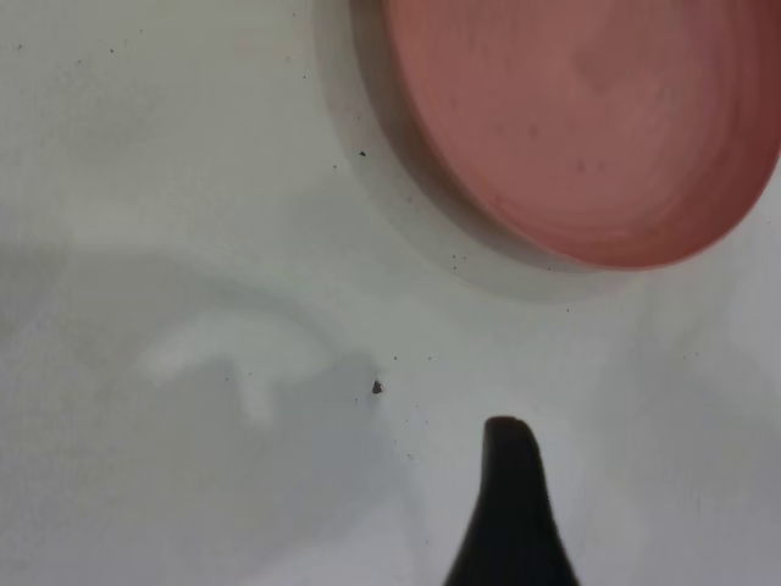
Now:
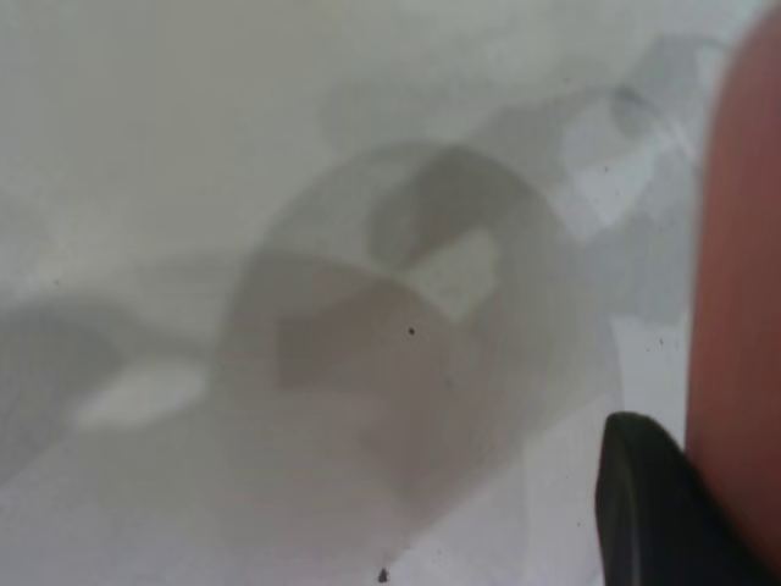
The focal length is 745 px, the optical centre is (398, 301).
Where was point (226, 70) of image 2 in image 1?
out of view
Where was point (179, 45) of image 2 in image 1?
out of view
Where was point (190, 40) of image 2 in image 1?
out of view
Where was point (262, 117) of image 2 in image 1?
out of view
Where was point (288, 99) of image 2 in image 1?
out of view
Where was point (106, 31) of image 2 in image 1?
out of view
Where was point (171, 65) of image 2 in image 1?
out of view
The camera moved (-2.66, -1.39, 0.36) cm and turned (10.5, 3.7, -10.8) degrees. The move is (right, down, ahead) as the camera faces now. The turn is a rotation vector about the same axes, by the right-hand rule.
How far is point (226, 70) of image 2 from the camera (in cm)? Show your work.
Same point in image 1: out of view, so can't triangulate
Depth ≈ 23.3 cm
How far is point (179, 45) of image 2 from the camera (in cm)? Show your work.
Same point in image 1: out of view, so can't triangulate
Depth ≈ 22.6 cm
